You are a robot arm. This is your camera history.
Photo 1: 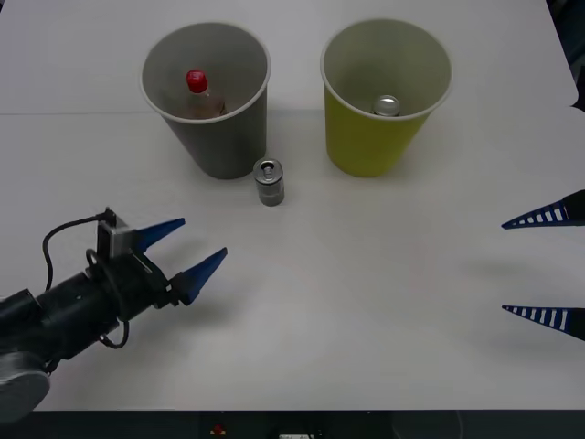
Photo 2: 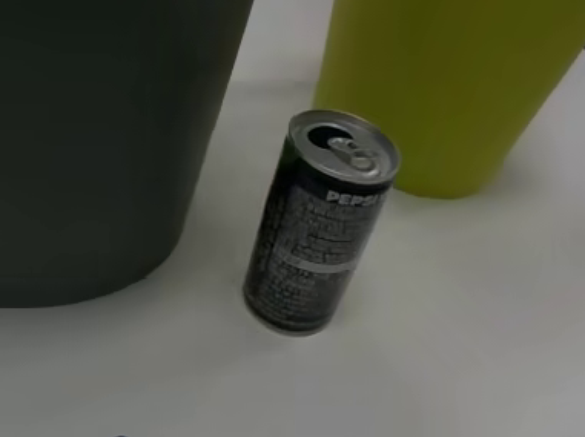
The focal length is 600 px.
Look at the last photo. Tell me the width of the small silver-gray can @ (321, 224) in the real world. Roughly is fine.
Around 5 centimeters
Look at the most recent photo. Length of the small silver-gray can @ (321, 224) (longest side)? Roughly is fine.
Around 12 centimeters
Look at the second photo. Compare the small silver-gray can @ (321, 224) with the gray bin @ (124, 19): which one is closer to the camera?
The gray bin
